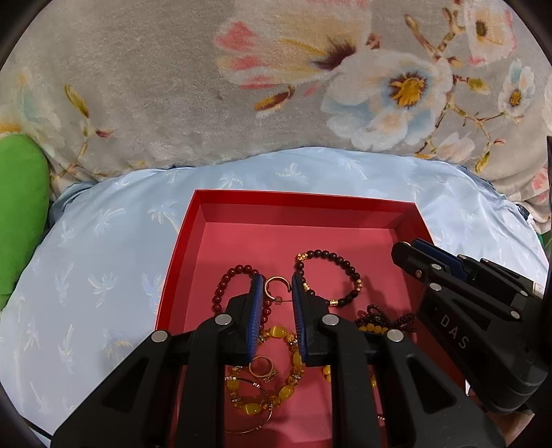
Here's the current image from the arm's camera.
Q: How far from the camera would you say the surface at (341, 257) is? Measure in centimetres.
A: 20.7 cm
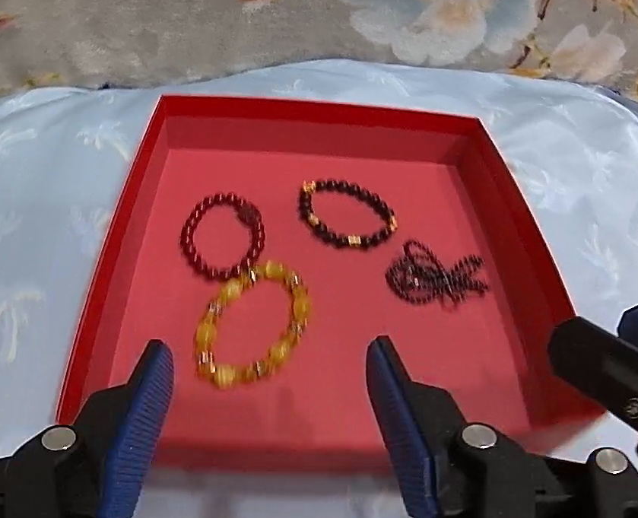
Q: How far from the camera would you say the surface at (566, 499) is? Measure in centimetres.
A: 6.8 cm
